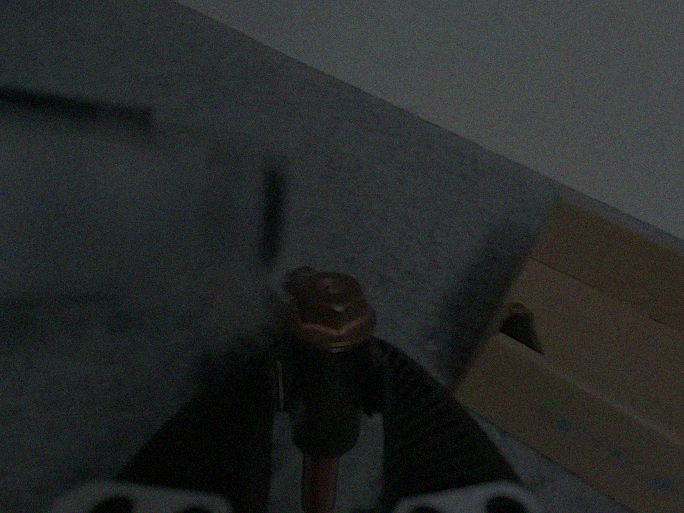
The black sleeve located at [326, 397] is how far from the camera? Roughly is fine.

11 cm

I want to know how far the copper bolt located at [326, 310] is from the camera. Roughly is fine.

10 cm

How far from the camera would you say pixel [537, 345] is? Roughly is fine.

26 cm

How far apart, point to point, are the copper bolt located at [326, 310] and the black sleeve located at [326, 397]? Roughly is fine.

2 cm

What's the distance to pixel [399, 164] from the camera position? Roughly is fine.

39 cm

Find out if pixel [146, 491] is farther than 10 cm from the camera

No

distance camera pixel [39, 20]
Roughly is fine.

43 cm

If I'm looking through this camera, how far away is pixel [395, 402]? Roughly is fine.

10 cm

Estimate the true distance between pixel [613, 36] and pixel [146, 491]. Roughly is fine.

42 cm

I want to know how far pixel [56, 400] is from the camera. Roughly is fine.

19 cm

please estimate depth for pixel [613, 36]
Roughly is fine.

36 cm

